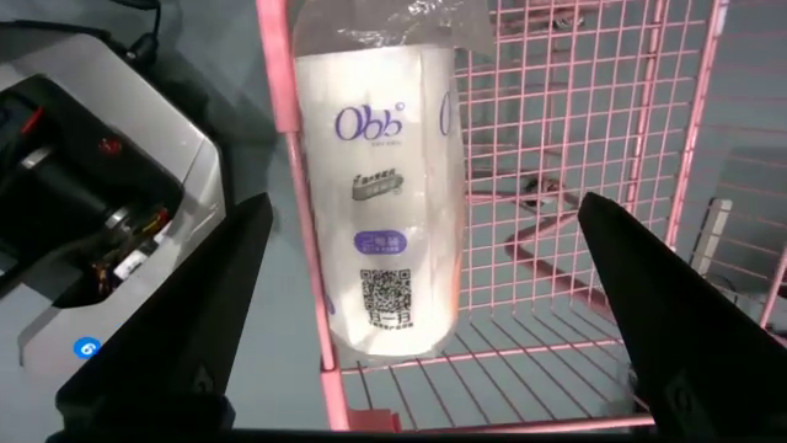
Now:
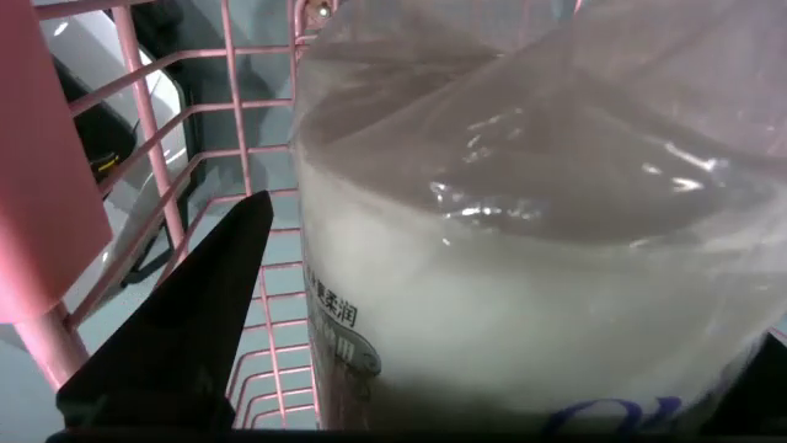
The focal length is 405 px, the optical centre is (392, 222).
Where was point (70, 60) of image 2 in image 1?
[133, 132]
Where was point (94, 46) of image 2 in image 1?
[152, 119]
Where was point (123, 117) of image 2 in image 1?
[172, 171]
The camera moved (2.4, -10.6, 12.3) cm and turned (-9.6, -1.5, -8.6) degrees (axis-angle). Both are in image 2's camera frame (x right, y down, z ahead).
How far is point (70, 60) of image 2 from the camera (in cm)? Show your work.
Match in image 1: (133, 132)
Lens distortion: small
Corrected for the turn = (133, 132) rotated by (9.6, 1.5, 8.6) degrees = (155, 20)
Disparity in x = 155 - 70 = 85 px
Pixels from centre = 155 - 392 = -237 px
Depth = (focal length × move right - pixels from centre × move ahead) / disparity = (405 × 2.4 - (-237) × 12.3) / 85 = (972 - (-2915.1)) / 85 = 3887.1 / 85 = 45.7 cm
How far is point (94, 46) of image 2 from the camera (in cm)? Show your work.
Match in image 1: (152, 119)
Lens distortion: small
Corrected for the turn = (152, 119) rotated by (9.6, 1.5, 8.6) degrees = (175, 8)
Disparity in x = 175 - 94 = 81 px
Pixels from centre = 175 - 392 = -217 px
Depth = (focal length × move right - pixels from centre × move ahead) / disparity = (405 × 2.4 - (-217) × 12.3) / 81 = (972 - (-2669.1)) / 81 = 3641.1 / 81 = 45.0 cm
